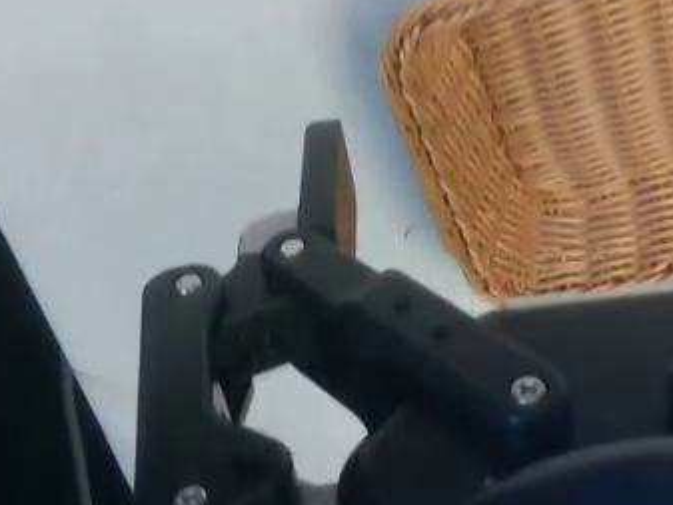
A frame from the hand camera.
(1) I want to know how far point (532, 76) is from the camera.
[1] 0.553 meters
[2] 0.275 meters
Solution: [1]
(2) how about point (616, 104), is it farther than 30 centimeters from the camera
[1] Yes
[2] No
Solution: [1]
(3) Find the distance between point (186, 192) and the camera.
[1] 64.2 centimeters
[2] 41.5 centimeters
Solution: [1]
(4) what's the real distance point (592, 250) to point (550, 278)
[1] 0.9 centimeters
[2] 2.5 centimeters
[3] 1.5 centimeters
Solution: [2]
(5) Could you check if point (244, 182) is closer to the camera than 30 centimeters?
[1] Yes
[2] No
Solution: [2]
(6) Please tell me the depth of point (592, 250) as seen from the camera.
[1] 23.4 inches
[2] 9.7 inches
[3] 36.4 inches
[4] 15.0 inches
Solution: [1]
